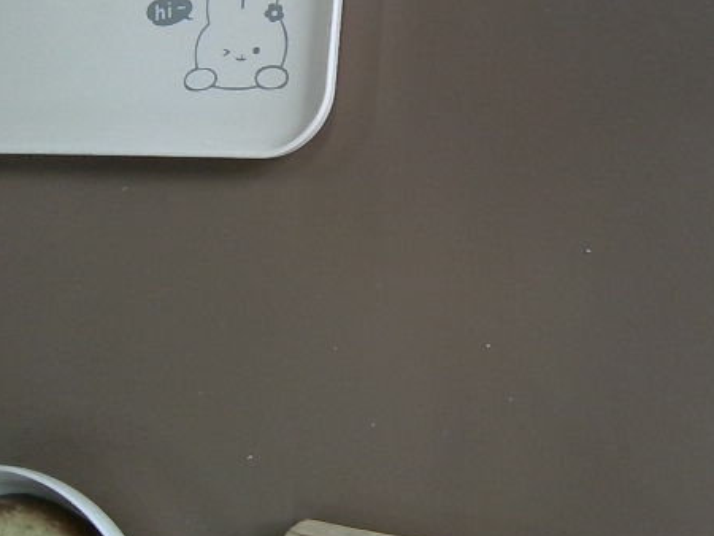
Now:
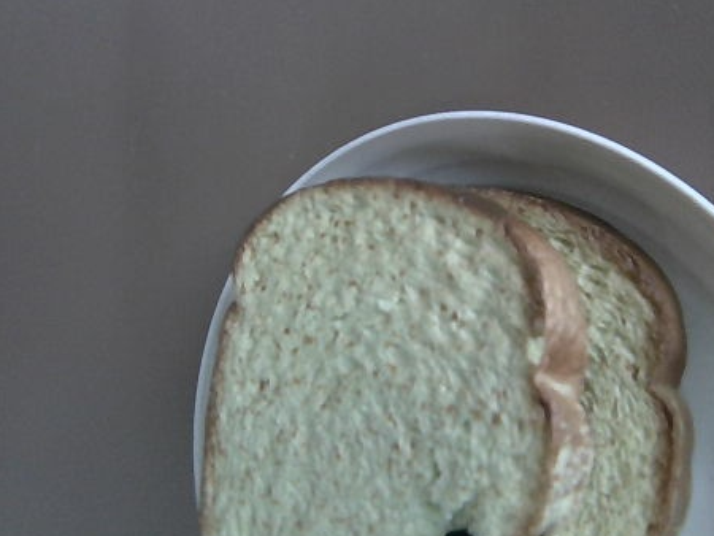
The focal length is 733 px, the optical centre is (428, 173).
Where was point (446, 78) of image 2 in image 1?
[34, 417]
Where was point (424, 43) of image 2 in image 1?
[25, 391]
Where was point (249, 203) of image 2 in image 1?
out of view
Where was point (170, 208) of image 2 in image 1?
out of view
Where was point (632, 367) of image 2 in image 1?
out of view
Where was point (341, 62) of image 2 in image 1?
out of view
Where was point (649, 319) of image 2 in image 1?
out of view
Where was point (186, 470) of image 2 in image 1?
out of view
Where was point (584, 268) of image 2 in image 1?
out of view
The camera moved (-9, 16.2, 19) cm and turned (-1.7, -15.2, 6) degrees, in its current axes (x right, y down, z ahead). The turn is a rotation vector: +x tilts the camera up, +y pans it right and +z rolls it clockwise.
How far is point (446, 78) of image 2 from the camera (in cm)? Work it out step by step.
In image 1: (34, 417)
Lens distortion: small
Corrected for the turn = (34, 417) rotated by (1.7, 15.2, -6) degrees = (283, 398)
Disparity in y = 398 - 78 = 320 px
Pixels from centre = 398 - 173 = 225 px
Depth = (focal length * move down - pixels from centre * move ahead) / disparity = (733 * 16.2 - 225 * 19) / 320 = (11874.6 - 4275) / 320 = 7599.6 / 320 = 23.7 cm
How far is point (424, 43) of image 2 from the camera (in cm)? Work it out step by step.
In image 1: (25, 391)
Lens distortion: small
Corrected for the turn = (25, 391) rotated by (1.7, 15.2, -6) degrees = (273, 375)
Disparity in y = 375 - 43 = 332 px
Pixels from centre = 375 - 173 = 202 px
Depth = (focal length * move down - pixels from centre * move ahead) / disparity = (733 * 16.2 - 202 * 19) / 332 = (11874.6 - 3838) / 332 = 8036.6 / 332 = 24.2 cm
